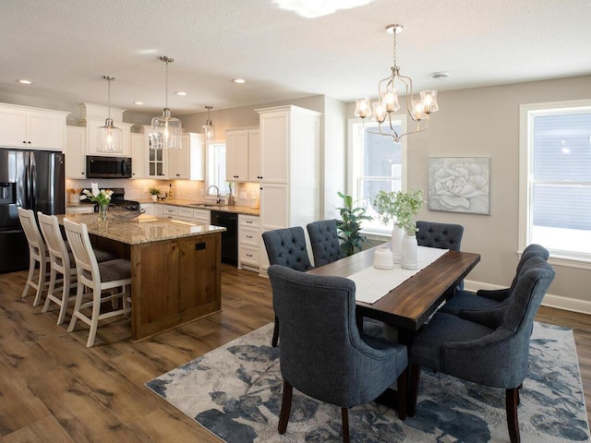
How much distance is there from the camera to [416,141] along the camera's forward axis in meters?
5.23

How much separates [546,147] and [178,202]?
19.1 ft

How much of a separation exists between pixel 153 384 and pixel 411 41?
3.34 m

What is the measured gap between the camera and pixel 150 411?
2.38 meters

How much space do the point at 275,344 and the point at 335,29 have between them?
2.59 metres

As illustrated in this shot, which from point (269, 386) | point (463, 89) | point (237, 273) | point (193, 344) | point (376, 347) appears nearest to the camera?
point (376, 347)

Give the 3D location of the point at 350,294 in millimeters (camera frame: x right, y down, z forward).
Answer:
(242, 323, 1729)

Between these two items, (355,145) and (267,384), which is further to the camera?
(355,145)

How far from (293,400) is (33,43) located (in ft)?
12.3

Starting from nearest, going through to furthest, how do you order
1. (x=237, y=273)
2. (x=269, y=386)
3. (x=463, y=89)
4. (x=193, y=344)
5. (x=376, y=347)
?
(x=376, y=347) < (x=269, y=386) < (x=193, y=344) < (x=463, y=89) < (x=237, y=273)

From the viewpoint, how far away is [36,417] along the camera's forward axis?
2.30 meters

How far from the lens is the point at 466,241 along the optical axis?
4.98 metres

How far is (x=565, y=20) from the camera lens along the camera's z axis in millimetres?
2834

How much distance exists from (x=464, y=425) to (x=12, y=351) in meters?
3.34

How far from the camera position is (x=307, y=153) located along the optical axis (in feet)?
17.7

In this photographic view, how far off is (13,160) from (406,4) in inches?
209

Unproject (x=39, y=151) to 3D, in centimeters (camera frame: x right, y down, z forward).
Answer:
(-363, -99, 555)

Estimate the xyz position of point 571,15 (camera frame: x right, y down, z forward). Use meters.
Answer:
(1.93, -1.44, 2.74)

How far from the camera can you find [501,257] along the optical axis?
4770mm

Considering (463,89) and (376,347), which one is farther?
(463,89)

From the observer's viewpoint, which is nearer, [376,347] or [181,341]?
[376,347]

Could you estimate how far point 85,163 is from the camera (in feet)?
21.5

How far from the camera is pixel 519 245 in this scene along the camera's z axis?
463 centimetres
